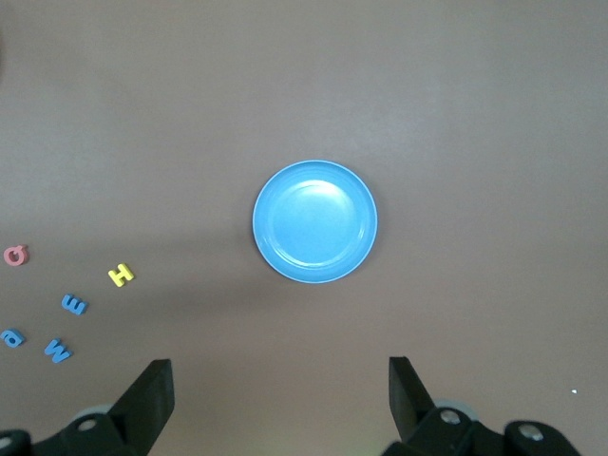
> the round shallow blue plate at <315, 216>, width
I'd say 19.7 centimetres.
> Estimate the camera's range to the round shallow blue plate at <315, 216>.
60.3 centimetres, roughly.
